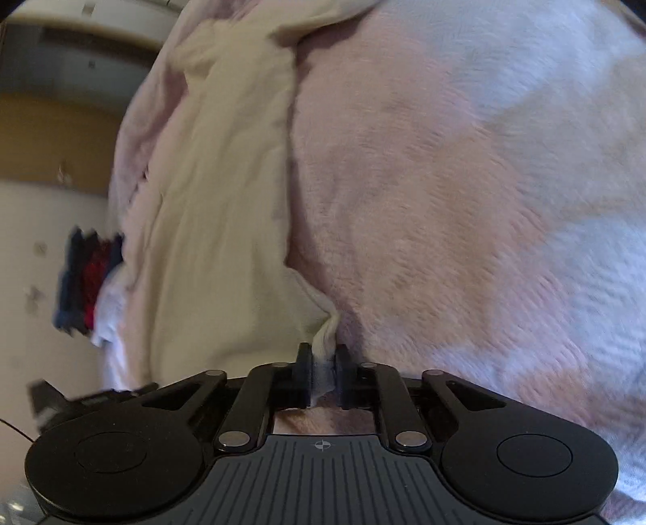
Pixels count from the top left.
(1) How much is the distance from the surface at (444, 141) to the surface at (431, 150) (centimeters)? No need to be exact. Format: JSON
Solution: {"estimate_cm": 1}
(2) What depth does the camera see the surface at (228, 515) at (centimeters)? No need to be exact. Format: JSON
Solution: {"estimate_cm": 4}
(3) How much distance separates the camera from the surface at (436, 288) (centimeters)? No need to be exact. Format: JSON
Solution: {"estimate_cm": 14}
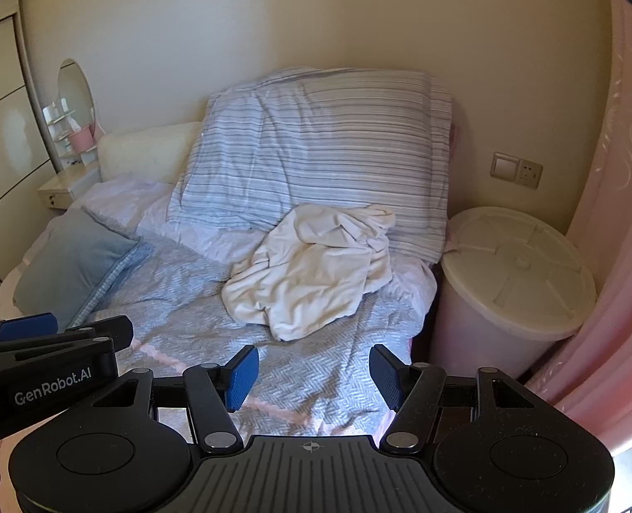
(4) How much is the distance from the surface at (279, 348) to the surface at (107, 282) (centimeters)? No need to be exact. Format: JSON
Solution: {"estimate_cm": 45}
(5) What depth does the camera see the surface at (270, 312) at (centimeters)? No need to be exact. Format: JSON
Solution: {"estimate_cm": 57}
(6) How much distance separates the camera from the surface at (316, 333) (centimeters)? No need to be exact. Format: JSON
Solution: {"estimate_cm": 55}
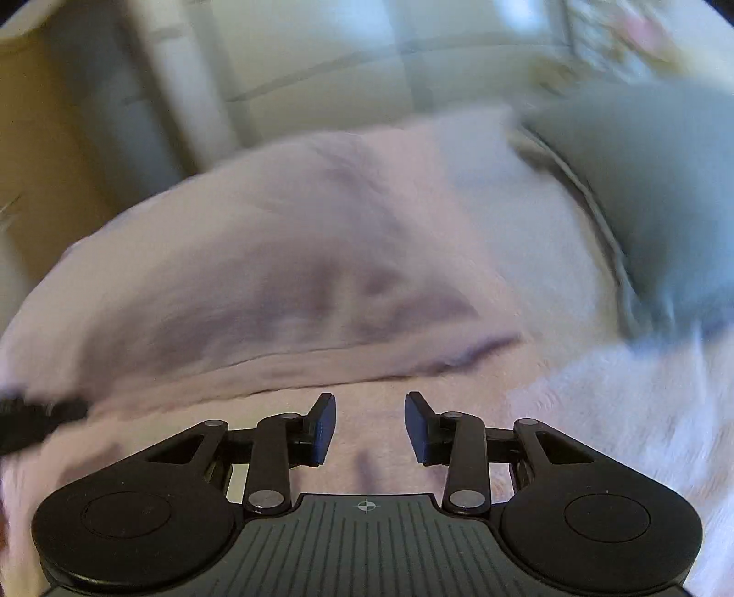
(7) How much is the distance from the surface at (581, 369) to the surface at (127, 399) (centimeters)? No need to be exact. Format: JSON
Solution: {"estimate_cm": 32}
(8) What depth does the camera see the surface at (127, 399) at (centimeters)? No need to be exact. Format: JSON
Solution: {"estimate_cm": 23}
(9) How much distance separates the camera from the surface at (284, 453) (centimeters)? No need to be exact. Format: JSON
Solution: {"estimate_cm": 7}
